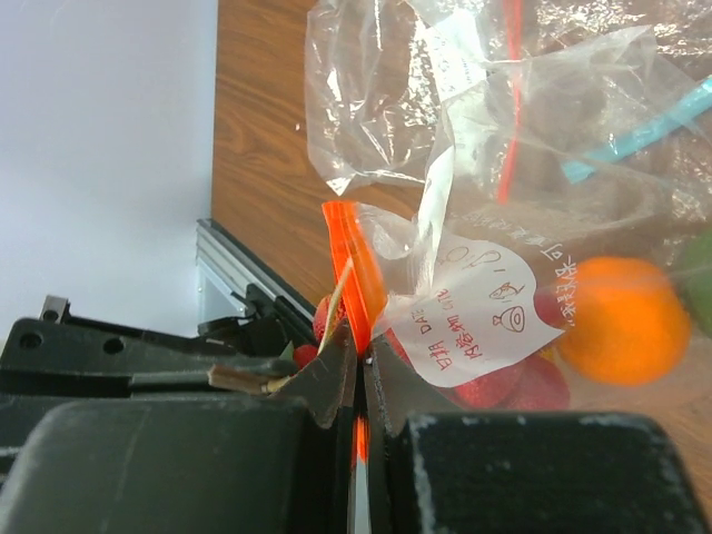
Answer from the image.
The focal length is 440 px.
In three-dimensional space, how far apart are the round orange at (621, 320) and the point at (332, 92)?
13.8 inches
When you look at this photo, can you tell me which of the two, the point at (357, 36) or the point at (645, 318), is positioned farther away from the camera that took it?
the point at (357, 36)
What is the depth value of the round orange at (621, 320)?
9.7 inches
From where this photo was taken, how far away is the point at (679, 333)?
9.9 inches
